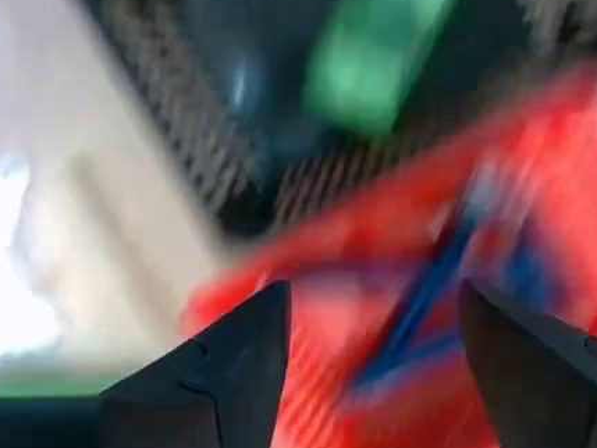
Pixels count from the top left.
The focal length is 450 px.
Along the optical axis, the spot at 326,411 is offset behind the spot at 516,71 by 40 mm.
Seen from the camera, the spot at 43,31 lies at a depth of 197 mm.
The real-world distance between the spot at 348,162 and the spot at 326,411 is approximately 117 mm.
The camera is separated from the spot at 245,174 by 202 mm.
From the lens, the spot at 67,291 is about 220 mm away.
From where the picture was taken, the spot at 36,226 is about 214 mm away.
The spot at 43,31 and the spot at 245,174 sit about 100 mm from each other.
